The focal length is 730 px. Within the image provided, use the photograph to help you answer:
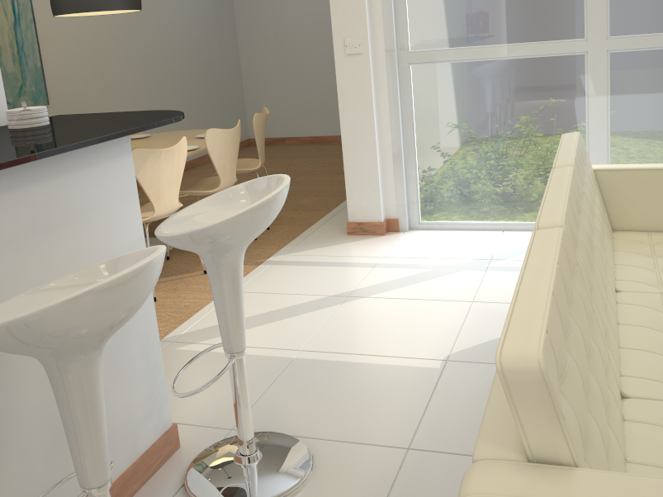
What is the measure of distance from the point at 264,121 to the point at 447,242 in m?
1.75

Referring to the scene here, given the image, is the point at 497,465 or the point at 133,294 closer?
the point at 497,465

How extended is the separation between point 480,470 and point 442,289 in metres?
2.91

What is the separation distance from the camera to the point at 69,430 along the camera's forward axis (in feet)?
5.69

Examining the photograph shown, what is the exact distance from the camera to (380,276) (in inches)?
173

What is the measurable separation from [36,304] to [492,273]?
9.83 feet

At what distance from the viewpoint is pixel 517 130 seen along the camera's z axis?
15.9ft

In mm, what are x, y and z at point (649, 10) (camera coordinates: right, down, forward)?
(1959, -1464, 4347)

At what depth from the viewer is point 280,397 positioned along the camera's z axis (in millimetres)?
3089

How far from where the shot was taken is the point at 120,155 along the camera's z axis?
2.41 meters

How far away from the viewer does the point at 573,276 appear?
5.96ft

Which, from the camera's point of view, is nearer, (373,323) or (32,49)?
(373,323)

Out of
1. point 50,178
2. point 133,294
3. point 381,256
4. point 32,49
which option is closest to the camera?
point 133,294

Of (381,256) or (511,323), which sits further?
(381,256)

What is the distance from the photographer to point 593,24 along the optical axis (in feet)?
14.7

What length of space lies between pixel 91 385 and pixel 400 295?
8.34 ft

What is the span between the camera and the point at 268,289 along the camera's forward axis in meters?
4.36

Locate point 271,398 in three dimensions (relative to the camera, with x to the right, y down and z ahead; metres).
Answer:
(-0.25, 0.62, 3.09)

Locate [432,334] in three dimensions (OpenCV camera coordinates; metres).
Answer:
(0.48, 0.41, 3.54)

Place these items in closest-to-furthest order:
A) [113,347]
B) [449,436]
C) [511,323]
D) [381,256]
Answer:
[511,323] → [113,347] → [449,436] → [381,256]

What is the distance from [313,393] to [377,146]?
241 cm

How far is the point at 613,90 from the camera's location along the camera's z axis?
4.56 m

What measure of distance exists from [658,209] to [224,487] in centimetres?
220
